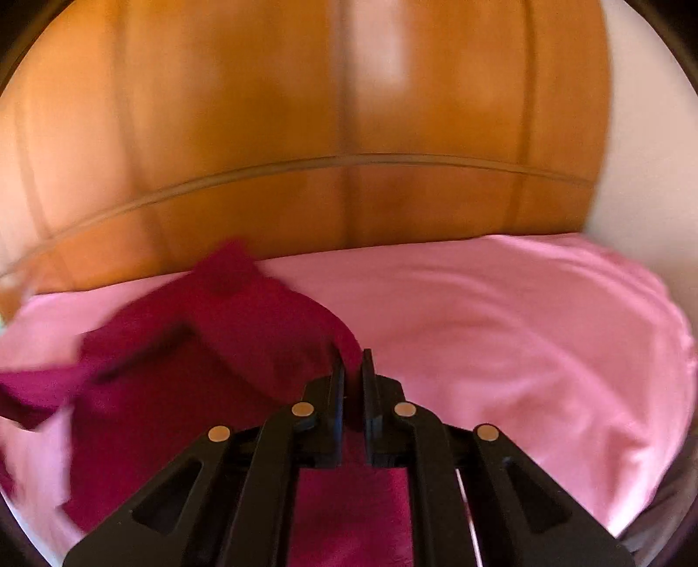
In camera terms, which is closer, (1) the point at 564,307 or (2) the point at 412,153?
(1) the point at 564,307

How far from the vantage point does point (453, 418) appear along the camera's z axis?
23.7cm

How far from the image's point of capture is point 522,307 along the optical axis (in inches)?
13.89

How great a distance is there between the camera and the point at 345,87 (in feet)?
1.16

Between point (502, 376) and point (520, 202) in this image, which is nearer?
point (502, 376)

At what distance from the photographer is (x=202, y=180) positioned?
0.41 meters

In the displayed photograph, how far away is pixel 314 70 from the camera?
32.2 centimetres

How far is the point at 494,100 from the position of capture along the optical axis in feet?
1.28

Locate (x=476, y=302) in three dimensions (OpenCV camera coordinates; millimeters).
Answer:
(181, 11, 363)

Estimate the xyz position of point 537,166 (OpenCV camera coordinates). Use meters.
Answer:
(0.451, -0.312, 0.485)

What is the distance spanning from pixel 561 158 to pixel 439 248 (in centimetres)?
47.4

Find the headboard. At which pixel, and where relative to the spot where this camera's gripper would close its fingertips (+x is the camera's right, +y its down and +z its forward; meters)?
(306,131), offset (-0.079, -0.316, 0.268)

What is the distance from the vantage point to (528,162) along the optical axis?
477 millimetres

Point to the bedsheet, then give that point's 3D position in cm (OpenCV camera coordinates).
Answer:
(524,327), at (24.3, 4.7, 32.2)

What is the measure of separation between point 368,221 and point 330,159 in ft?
0.49

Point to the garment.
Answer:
(196,371)

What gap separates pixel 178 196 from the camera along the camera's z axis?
0.42 m

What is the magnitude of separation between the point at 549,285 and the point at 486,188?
0.26 m

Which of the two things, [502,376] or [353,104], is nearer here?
[502,376]

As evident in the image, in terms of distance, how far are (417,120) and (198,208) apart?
445 millimetres
